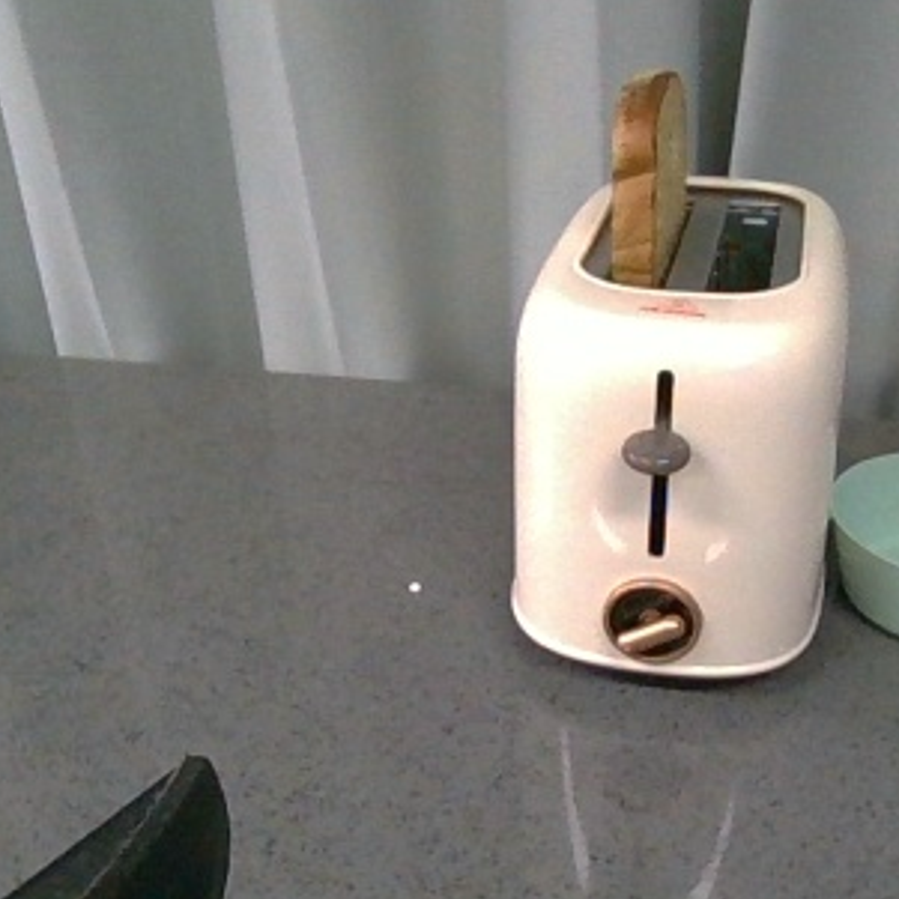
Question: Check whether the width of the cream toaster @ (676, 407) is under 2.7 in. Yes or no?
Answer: no

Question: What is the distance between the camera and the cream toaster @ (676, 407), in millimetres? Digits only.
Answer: 428

